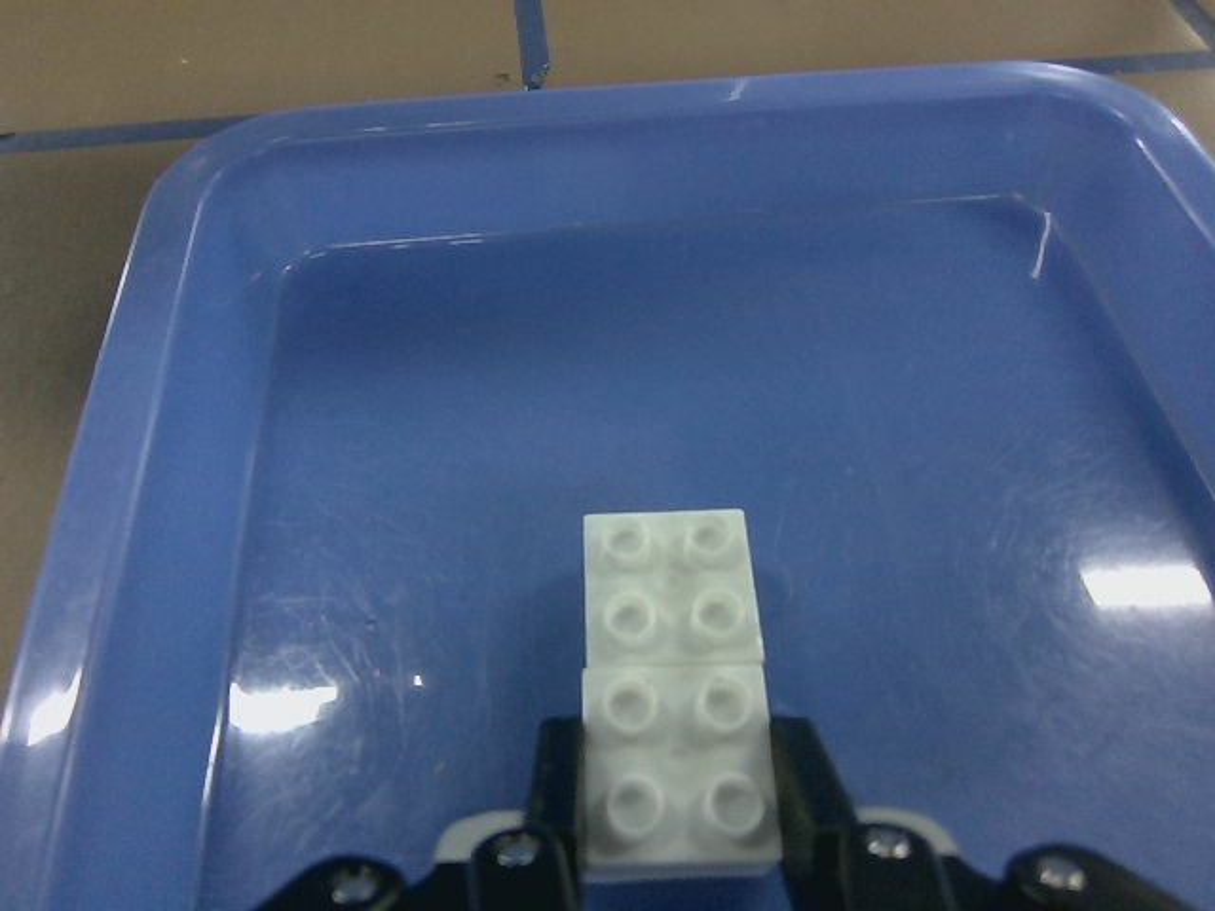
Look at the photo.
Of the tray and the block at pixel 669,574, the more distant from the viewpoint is the tray.
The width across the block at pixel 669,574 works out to 3 centimetres.
